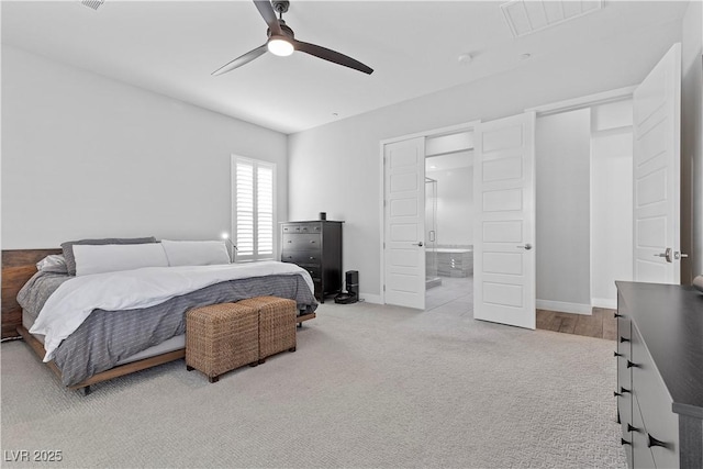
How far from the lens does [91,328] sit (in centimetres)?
222

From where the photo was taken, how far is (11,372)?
99.8 inches

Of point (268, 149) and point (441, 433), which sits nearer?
point (441, 433)

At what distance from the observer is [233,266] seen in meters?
3.51

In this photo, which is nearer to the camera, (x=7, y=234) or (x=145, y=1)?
(x=145, y=1)

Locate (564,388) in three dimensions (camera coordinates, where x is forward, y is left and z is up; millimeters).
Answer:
(2305, -1483, -1073)

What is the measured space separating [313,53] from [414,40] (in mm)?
1148

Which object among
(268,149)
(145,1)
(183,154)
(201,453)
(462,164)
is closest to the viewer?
(201,453)

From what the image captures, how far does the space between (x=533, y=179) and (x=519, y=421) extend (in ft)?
8.67

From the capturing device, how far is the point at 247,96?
14.9 ft

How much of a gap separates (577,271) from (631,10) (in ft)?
9.58

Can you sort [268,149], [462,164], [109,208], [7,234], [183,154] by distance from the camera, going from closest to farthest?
[7,234] → [109,208] → [183,154] → [268,149] → [462,164]

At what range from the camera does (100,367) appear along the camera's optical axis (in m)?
2.22

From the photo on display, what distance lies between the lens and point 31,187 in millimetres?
3463

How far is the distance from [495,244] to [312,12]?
3.09 meters

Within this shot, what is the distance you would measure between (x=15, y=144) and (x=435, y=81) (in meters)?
4.69

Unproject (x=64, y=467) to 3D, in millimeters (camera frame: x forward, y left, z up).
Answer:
(1546, 1345, -1090)

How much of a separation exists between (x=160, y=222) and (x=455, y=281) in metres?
5.95

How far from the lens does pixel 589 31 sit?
3.13 m

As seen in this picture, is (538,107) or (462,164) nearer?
(538,107)

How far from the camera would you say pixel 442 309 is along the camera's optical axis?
472 centimetres

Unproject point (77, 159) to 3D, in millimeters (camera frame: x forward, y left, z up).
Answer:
(3783, 3139, 856)

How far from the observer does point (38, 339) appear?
273 cm
